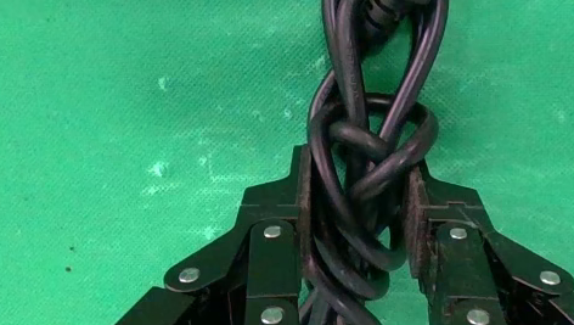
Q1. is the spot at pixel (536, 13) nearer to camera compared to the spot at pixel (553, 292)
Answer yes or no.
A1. No.

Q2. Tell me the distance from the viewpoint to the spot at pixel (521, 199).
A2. 18.3 cm.

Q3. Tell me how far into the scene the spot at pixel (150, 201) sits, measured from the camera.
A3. 19.3 cm.

